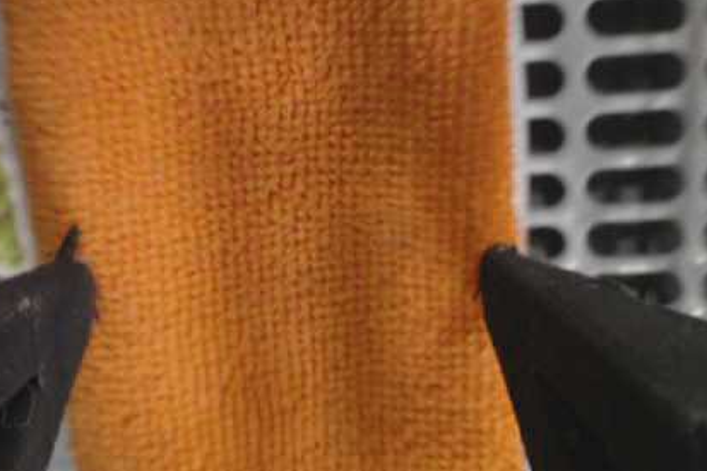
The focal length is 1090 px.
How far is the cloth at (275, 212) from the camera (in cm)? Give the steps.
Actual span: about 7.4 cm
Edges: (36, 219), (510, 207)
Span in the image = sqrt((510 - 36)^2 + (219 - 207)^2) = 474 px
Distance = focal length * actual span / span in the image = 1090 * 7.4 / 474 = 17.0 cm
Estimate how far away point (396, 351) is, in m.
0.160
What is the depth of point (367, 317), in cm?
15.9
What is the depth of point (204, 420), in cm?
16.3
